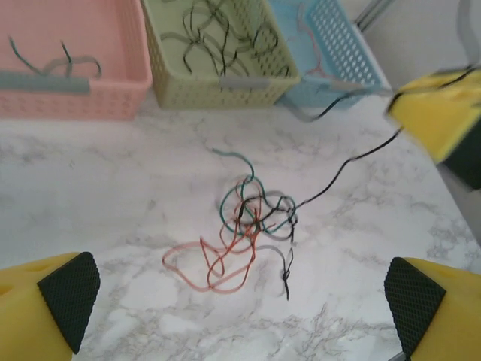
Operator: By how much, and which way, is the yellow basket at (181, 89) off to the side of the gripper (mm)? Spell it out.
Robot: Left: eighty-two millimetres
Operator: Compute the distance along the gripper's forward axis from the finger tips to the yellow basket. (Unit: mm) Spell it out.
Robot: Three hundred fifteen millimetres
